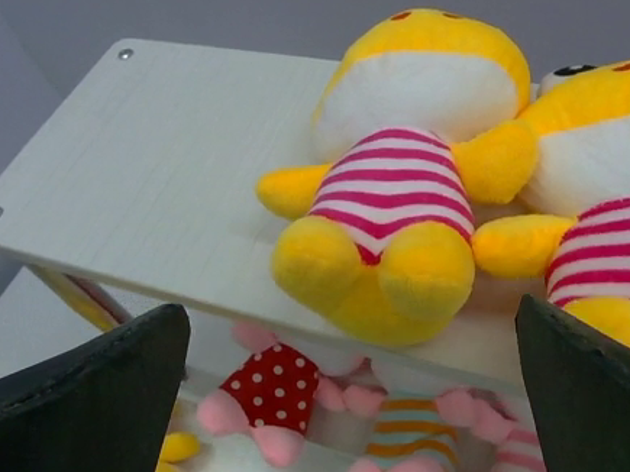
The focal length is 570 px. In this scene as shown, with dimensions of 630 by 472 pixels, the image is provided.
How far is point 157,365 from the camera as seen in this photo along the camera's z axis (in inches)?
5.16

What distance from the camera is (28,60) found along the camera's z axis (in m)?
0.826

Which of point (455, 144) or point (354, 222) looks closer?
point (354, 222)

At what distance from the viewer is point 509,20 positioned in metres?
0.484

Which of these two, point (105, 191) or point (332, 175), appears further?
point (105, 191)

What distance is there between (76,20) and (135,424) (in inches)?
28.56

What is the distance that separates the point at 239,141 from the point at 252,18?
11.25 inches

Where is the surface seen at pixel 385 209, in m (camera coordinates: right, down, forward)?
(0.029, -0.011, 0.234)

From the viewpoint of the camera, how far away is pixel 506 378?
0.251 metres

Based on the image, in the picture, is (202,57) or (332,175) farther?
(202,57)

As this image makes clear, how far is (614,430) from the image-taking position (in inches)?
3.33

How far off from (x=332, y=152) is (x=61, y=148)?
0.716 ft

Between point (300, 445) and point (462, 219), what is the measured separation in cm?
33.7

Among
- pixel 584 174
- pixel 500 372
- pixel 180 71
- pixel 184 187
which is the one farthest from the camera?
pixel 180 71

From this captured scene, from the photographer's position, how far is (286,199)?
0.285m

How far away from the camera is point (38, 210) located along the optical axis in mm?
378

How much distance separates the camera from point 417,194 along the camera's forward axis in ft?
0.765

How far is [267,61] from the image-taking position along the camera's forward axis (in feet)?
1.373

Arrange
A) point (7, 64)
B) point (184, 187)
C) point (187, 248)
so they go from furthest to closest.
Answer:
point (7, 64) → point (184, 187) → point (187, 248)

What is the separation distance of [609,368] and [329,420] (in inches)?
18.94

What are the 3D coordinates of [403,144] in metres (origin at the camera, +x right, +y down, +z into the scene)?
(0.039, -0.041, 0.252)

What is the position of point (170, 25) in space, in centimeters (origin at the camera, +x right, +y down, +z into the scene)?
(-16.3, -23.9, 66.7)

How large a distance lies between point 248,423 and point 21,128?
57.6 cm
